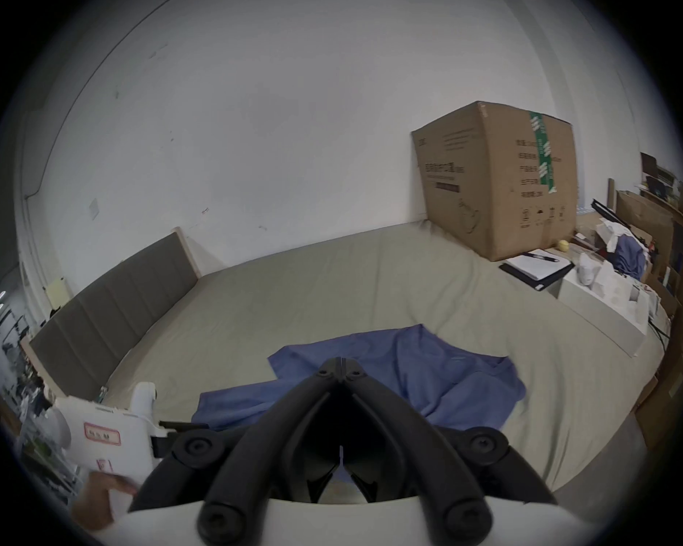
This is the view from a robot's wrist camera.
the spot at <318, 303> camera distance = 58.0 centimetres
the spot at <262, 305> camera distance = 64.8 centimetres
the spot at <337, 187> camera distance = 102.7 centimetres
